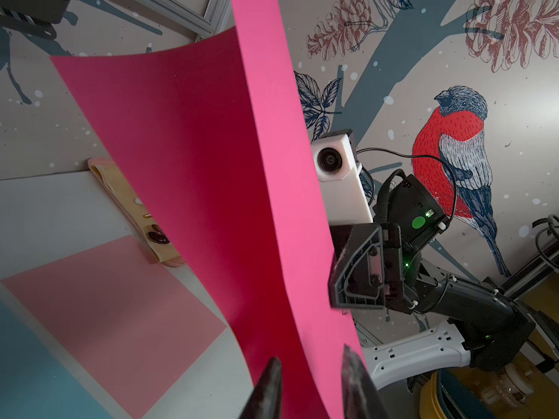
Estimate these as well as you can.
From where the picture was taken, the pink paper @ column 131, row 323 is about 17.8 in away.
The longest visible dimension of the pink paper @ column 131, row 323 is 11.6 in.
